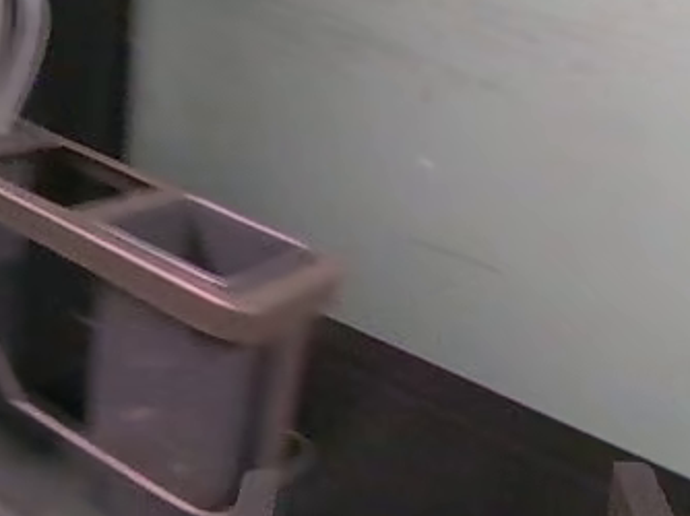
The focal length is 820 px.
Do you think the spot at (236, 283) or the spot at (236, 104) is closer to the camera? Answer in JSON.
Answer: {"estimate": "spot at (236, 283)"}
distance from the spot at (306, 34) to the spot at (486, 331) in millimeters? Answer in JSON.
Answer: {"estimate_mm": 380}
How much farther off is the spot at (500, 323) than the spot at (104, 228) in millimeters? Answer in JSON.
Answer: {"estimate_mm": 583}
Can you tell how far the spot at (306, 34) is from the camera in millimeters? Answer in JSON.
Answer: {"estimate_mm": 888}
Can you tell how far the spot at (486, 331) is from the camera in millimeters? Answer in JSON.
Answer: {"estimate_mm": 876}
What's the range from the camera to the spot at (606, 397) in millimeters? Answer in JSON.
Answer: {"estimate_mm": 826}
